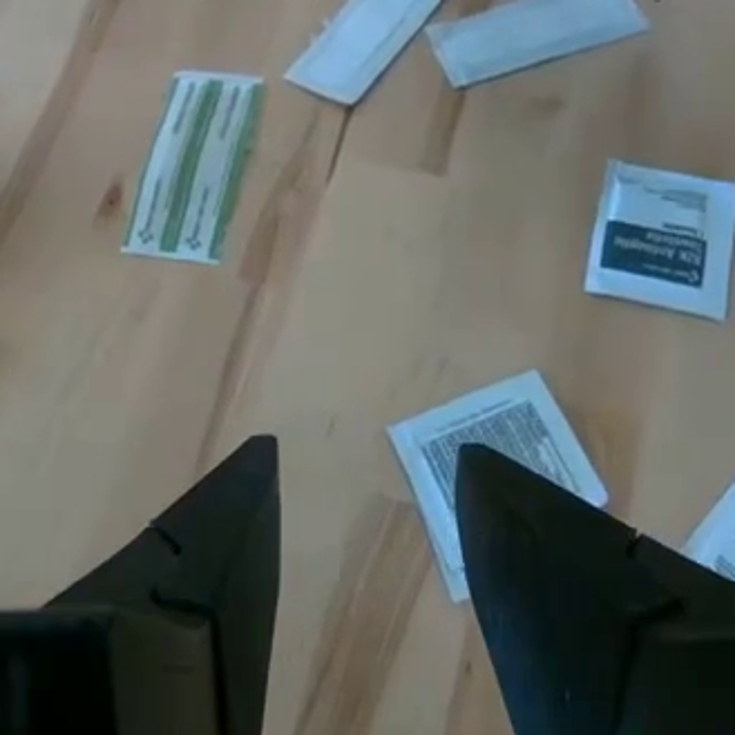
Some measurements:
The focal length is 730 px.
approach-axis distance from the jaw tips to the greenish strip at (177, 79) - 0.237 m
tool-frame planar gripper move to the green strip at (186, 168) - 0.062 m to the left, 0.022 m up
alignment offset from the gripper axis to the greenish strip at (177, 79) - 0.069 m to the left, 0.057 m up
